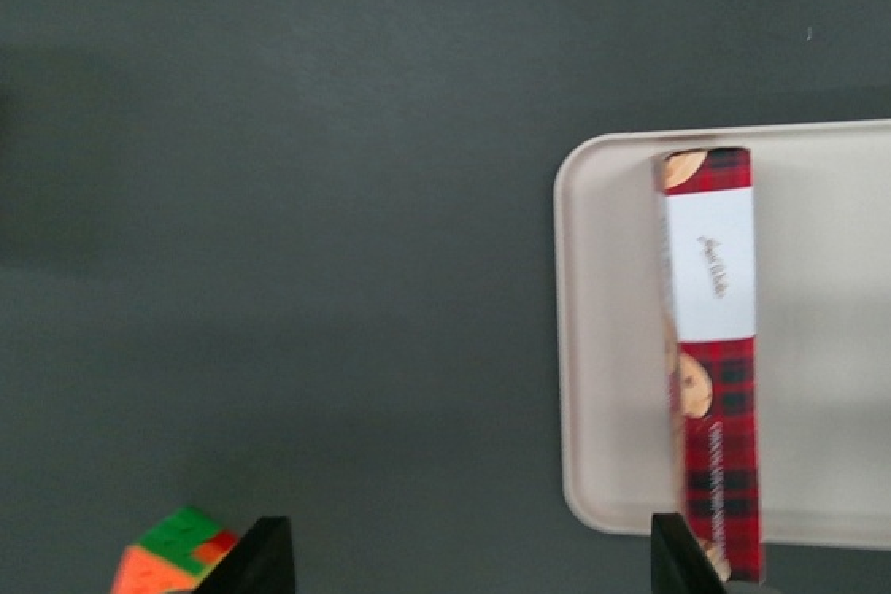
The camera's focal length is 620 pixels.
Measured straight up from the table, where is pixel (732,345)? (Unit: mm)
approximately 60 millimeters
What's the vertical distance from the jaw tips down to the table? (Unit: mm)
approximately 252 millimeters
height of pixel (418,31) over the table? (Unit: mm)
approximately 0 millimeters
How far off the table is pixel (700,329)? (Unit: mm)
approximately 60 millimeters
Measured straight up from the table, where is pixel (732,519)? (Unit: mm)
approximately 60 millimeters
